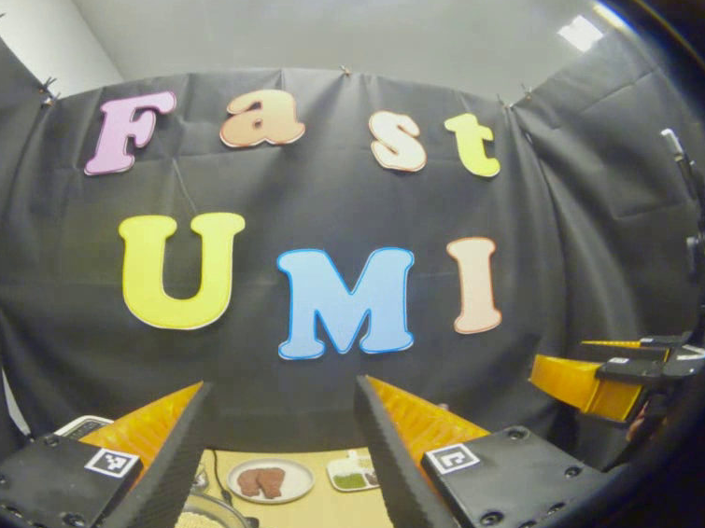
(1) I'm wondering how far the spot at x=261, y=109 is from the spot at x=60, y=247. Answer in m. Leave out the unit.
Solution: 0.821
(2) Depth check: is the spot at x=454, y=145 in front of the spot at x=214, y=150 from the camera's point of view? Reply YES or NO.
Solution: NO
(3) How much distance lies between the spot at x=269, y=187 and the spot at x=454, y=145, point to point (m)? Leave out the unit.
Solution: 0.700
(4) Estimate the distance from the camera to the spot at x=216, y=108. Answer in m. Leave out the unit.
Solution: 0.778
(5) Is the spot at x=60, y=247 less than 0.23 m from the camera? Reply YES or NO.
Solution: NO
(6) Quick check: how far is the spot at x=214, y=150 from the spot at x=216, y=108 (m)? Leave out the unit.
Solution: 0.195
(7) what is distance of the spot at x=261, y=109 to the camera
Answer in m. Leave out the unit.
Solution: 0.815
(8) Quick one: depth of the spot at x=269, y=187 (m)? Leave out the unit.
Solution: 0.791
